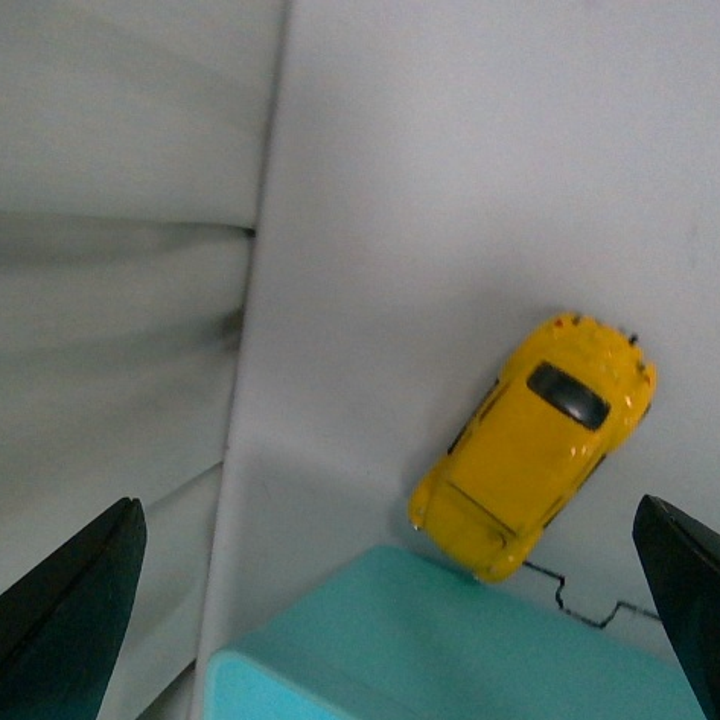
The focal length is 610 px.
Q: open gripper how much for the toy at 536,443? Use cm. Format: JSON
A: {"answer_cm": 4.0}
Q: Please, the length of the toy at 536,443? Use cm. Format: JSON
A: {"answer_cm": 9.9}
